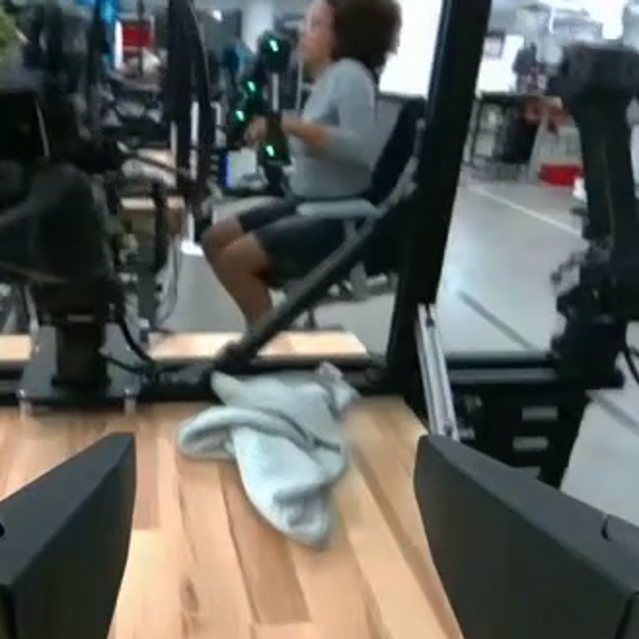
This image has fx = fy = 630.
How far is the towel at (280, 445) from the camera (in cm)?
58.4
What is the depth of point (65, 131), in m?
0.397
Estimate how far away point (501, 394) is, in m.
0.723
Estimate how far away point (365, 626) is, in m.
0.420
